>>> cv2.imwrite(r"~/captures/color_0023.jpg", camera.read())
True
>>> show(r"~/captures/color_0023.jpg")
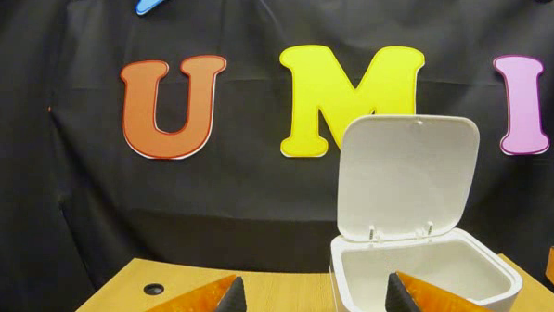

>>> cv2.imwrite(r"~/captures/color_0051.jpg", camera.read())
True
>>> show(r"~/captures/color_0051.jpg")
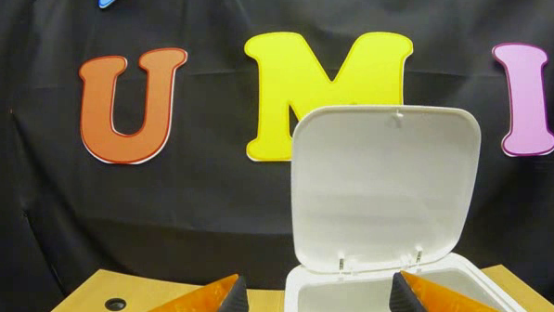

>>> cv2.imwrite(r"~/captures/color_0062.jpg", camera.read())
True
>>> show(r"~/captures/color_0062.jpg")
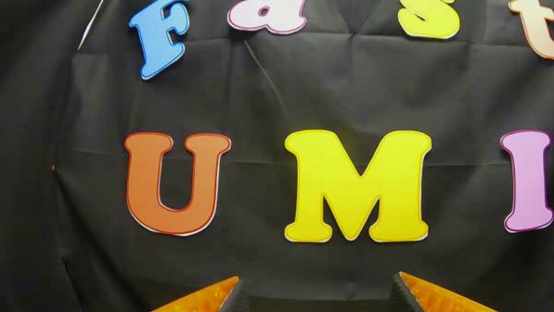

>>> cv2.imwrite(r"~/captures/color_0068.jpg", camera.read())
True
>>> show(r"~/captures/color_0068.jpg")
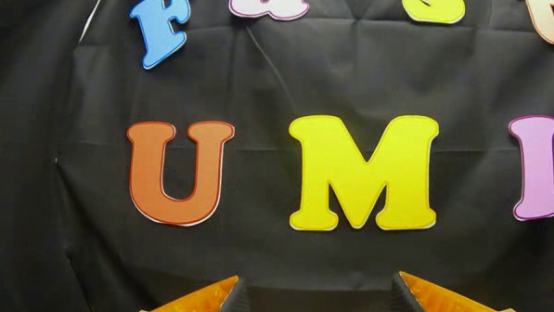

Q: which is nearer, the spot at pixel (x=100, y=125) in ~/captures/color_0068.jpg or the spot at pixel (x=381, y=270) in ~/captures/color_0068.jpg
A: spot at pixel (x=381, y=270) in ~/captures/color_0068.jpg
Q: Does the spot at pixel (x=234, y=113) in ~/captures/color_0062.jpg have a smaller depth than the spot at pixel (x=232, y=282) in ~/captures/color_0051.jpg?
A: nope
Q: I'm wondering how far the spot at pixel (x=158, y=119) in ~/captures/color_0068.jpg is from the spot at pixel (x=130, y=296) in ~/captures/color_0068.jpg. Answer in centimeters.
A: 57.8
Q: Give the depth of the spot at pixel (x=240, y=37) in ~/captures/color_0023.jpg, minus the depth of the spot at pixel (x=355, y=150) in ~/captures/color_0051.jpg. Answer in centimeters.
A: 43.7
